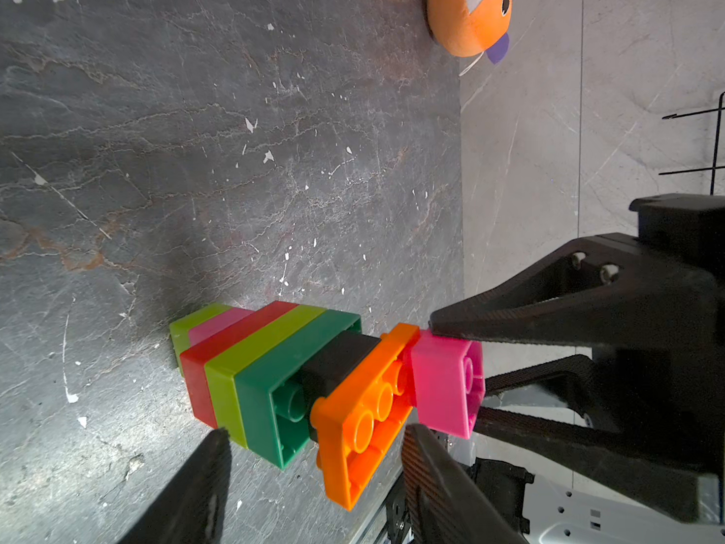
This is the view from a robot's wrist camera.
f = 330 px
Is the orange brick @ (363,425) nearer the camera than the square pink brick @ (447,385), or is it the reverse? orange brick
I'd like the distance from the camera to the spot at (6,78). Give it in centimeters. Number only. 11.4
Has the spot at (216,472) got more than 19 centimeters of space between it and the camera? no
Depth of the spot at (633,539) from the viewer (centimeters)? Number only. 34.3
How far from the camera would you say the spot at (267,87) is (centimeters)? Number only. 23.5
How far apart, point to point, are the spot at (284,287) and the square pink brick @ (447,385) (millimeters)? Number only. 162
